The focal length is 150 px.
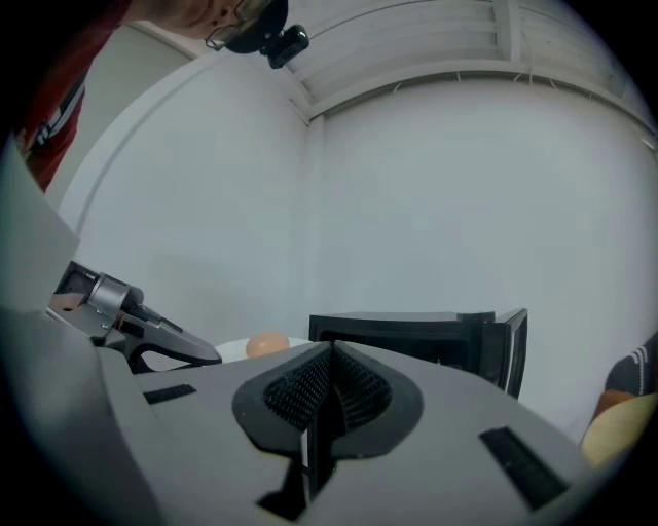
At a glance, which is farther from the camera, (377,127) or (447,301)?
(377,127)

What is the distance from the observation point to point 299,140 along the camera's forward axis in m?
1.089

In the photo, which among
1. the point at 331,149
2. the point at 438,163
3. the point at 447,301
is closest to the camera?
the point at 447,301

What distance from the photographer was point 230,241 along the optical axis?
61.5 centimetres

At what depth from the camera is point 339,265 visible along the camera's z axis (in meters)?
0.817

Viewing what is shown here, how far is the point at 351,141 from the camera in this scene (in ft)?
3.193

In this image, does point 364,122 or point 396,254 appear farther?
point 364,122

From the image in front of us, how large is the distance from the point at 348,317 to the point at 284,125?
4.571 feet

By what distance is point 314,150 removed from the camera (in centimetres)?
106.5

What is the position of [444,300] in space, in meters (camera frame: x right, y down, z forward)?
(0.457, 0.147, 0.541)

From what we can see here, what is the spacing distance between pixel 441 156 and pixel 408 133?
304 mm

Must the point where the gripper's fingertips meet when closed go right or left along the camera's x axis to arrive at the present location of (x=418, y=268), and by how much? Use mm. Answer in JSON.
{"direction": "right", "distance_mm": 383}

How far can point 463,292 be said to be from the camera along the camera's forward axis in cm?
50.8

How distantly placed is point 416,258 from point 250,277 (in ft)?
2.533

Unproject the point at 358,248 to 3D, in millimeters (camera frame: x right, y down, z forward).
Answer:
(135, -84, 785)

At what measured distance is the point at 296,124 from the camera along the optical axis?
105.8 centimetres

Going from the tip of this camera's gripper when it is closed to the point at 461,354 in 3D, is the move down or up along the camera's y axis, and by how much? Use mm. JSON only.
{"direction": "down", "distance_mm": 119}

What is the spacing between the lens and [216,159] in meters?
0.536

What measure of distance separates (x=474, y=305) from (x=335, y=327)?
57.1 cm

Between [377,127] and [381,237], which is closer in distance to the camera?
[381,237]

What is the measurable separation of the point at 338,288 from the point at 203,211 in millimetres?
713

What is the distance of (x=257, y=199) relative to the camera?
746mm

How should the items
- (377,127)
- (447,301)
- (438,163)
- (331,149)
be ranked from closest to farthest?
(447,301) < (438,163) < (377,127) < (331,149)

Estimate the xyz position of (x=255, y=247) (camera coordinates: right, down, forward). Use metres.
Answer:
(-0.384, -0.087, 0.728)

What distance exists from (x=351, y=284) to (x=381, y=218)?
1.213 ft

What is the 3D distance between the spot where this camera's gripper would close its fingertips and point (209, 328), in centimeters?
64.2

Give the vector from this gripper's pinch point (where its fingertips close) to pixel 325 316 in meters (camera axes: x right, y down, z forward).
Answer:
(-0.009, 0.073, 0.255)
